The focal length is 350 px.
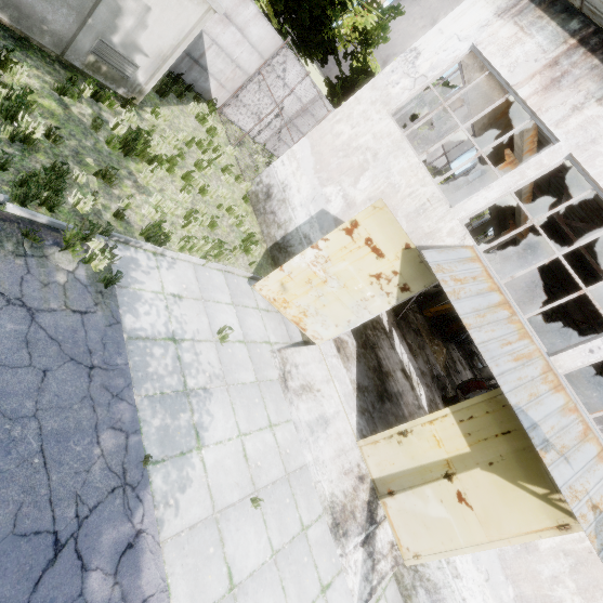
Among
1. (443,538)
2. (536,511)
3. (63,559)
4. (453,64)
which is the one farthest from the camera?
(453,64)

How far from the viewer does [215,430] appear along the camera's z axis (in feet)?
20.9

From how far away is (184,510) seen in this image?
17.1 ft

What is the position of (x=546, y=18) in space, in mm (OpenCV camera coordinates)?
(5930, -6853, 8048)

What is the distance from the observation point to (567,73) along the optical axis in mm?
7700

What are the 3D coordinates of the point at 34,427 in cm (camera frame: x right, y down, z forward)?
(-319, 149, 424)

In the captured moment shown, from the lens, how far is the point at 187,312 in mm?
7234

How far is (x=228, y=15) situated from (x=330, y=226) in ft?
26.8

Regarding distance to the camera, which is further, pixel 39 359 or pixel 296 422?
pixel 296 422

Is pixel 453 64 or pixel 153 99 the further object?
pixel 153 99

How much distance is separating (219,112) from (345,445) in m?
13.7

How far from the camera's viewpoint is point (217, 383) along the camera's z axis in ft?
22.7

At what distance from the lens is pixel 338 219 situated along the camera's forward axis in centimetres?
1044

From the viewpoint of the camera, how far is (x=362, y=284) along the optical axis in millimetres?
8768

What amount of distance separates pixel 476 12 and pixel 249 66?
8099 millimetres

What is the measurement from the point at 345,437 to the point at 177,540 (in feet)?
16.8

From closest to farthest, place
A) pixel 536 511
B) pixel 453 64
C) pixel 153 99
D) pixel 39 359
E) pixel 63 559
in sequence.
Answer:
pixel 63 559 < pixel 39 359 < pixel 536 511 < pixel 453 64 < pixel 153 99

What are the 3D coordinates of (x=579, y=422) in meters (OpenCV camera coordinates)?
(5.39, 2.33, 6.74)

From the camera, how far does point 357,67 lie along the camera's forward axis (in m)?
17.1

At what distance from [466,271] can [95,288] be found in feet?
24.1

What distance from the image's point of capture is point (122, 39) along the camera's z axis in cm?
785

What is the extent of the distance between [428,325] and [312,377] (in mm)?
20256
